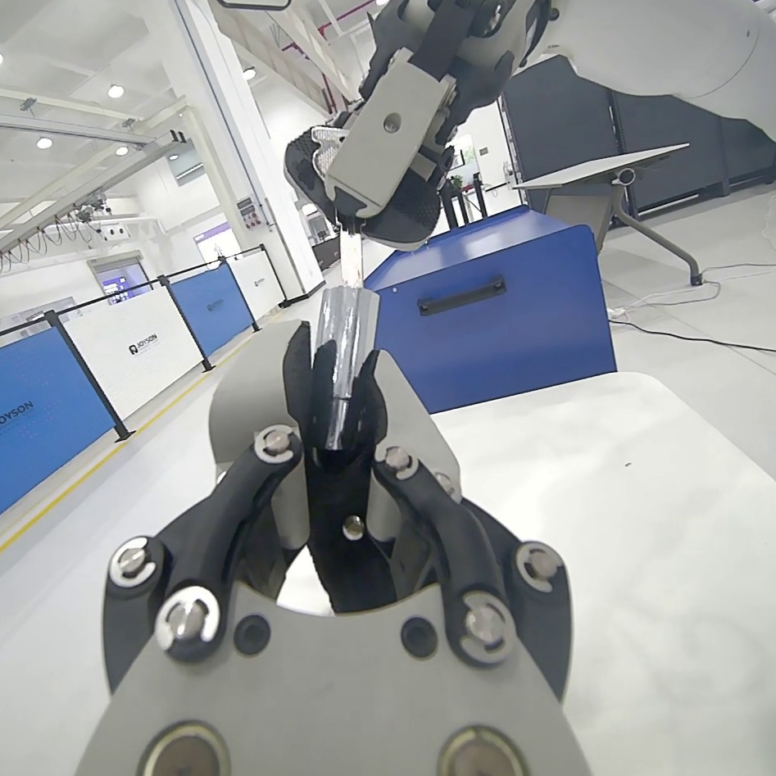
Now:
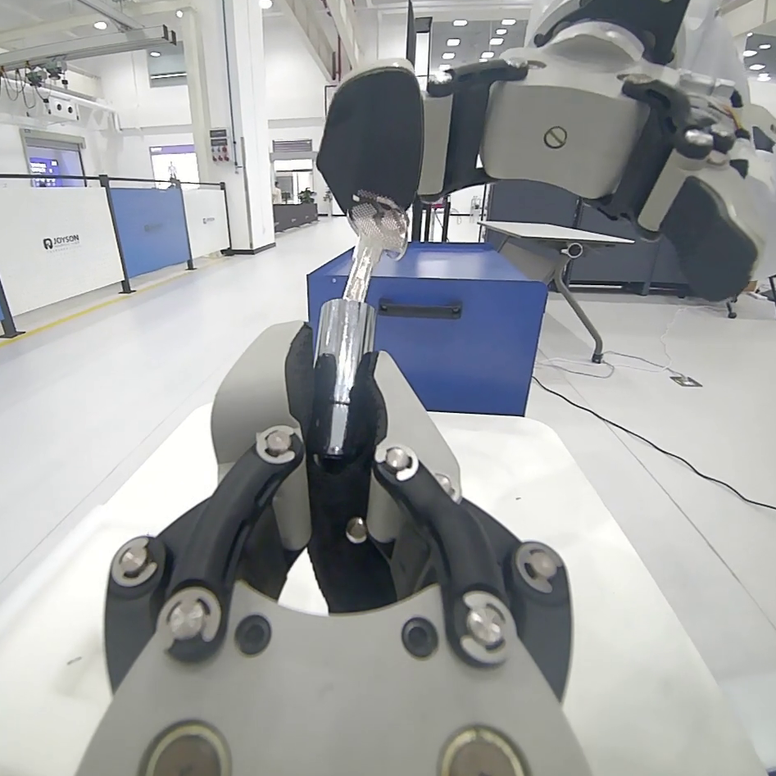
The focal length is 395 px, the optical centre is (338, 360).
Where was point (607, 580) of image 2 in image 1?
[757, 530]
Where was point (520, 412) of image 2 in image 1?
[612, 368]
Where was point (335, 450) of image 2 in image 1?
moved
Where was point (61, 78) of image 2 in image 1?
[104, 207]
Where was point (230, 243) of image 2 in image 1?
[284, 295]
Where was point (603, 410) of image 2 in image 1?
[723, 335]
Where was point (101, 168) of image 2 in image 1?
[159, 270]
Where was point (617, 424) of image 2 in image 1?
[745, 345]
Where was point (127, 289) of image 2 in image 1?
[208, 367]
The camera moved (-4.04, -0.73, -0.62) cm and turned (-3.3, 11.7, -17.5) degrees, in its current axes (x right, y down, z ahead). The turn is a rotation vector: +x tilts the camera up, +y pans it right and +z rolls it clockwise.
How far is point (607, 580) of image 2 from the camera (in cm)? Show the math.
Match in image 1: (757, 530)
Lens distortion: too large to triangulate
Depth ≈ 36.2 cm
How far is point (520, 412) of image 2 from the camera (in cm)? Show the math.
Match in image 1: (612, 368)
Lens distortion: too large to triangulate
Depth ≈ 70.4 cm
